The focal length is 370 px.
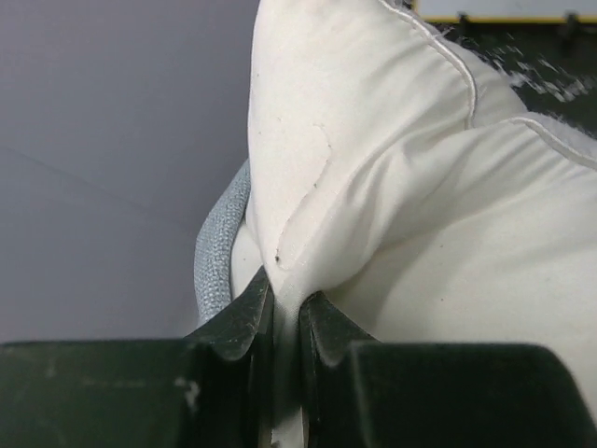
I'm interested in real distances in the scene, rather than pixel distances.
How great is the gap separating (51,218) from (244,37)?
1.304 ft

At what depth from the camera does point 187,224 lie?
66.6 cm

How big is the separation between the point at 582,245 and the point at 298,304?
0.479 ft

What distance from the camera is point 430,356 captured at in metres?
0.033

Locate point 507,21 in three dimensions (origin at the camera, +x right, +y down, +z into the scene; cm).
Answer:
(32.2, -30.6, 53.7)

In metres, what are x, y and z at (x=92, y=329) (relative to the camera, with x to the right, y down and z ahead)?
(-0.354, 0.184, 0.644)

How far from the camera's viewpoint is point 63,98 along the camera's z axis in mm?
464

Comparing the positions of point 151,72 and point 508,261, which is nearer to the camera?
point 508,261

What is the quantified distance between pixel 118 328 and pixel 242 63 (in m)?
0.523

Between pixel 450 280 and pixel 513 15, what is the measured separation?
1.826 ft

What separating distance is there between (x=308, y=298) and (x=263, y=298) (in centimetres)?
1.6

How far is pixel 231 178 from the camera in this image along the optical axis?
26.70 inches

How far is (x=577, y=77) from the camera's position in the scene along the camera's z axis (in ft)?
1.600

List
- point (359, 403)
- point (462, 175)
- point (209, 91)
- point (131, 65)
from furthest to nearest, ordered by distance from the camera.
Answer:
1. point (209, 91)
2. point (131, 65)
3. point (462, 175)
4. point (359, 403)

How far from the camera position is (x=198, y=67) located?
1.802 feet

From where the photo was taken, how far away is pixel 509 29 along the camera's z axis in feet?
1.831

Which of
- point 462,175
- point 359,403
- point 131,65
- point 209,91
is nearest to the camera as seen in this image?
point 359,403

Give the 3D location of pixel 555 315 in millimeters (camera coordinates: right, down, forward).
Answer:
(122, 41, 167)

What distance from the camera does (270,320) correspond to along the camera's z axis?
10.0 cm

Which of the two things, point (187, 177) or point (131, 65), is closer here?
point (131, 65)

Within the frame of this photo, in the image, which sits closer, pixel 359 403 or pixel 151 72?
pixel 359 403

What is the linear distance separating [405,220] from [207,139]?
52.0 cm

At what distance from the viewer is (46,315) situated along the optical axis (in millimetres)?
578
